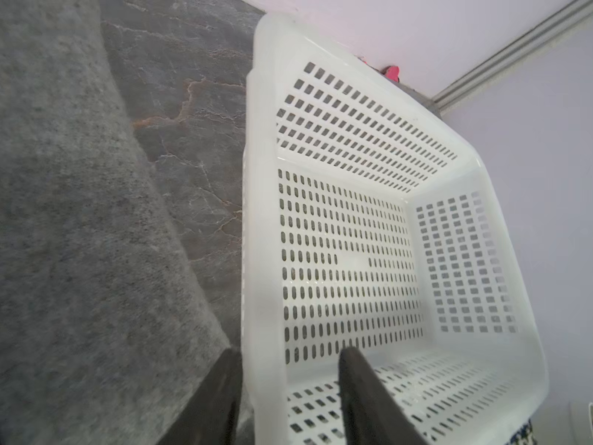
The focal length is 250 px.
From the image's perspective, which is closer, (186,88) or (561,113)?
(186,88)

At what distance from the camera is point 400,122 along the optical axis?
0.247 m

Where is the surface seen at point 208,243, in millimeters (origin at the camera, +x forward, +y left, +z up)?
(198, 71, -16)

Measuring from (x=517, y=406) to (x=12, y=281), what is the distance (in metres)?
0.335

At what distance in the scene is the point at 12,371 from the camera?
9.2cm

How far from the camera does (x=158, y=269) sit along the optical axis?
0.416 feet

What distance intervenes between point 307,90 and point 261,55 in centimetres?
6.9

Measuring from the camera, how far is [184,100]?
0.217 m

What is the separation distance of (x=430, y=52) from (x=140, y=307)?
62.5cm

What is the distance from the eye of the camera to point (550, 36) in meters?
0.497

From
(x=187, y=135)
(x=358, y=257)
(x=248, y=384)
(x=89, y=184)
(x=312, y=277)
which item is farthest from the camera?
(x=358, y=257)

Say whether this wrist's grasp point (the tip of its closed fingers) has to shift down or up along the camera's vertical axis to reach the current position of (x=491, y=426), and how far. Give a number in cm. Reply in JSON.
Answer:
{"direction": "down", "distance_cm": 8.2}

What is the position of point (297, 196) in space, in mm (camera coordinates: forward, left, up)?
(256, 0, 25)

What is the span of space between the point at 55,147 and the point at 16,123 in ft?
0.058

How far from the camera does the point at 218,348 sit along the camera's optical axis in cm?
13.8

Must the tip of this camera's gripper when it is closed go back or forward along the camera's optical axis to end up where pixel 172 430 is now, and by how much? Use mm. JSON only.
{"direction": "back", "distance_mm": 38}

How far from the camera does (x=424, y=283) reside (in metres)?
0.347

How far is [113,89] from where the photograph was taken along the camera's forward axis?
147 millimetres

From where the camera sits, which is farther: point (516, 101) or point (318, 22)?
point (516, 101)

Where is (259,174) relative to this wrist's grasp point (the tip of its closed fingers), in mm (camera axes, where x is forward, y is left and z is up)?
(12, 11, 69)

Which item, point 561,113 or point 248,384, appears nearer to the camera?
point 248,384

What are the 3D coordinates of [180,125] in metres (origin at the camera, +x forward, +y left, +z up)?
(0.208, 0.100, 0.078)

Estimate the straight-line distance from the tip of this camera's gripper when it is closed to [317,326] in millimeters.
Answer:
147

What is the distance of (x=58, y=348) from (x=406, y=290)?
33.5 cm

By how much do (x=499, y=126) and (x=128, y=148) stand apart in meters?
0.721

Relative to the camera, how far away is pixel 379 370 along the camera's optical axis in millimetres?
250

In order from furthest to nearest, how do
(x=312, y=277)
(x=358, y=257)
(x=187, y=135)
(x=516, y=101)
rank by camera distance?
(x=516, y=101) > (x=358, y=257) > (x=312, y=277) > (x=187, y=135)
